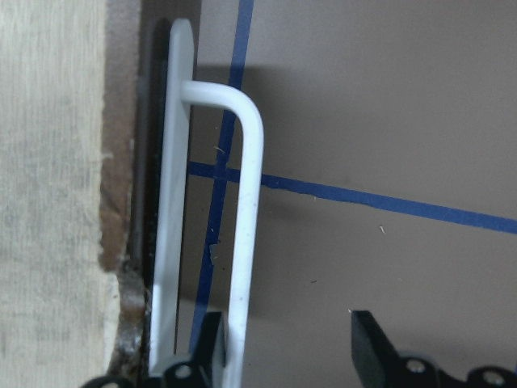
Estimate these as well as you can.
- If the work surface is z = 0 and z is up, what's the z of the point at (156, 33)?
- 161 millimeters
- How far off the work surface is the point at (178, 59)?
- 151 millimeters
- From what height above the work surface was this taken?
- 273 millimeters
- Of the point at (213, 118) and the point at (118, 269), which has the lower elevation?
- the point at (213, 118)
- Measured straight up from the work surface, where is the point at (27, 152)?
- 112 millimeters
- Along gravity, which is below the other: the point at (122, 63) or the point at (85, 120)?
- the point at (85, 120)
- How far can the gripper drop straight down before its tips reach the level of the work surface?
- 120 millimeters
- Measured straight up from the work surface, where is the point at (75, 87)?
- 110 millimeters
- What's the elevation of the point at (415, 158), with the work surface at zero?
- 0 millimeters
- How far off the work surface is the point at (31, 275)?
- 110 millimeters
